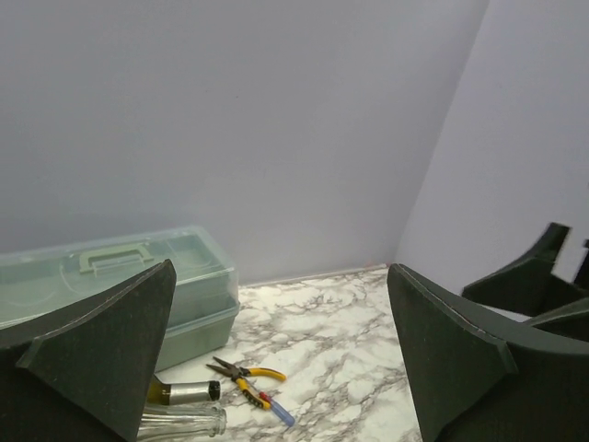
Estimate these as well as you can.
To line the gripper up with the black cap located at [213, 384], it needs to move 11.5 cm to the left.
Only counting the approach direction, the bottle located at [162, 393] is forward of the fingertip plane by 5.8 cm.
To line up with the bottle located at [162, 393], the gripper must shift left.
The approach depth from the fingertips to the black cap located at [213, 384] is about 7.7 cm.
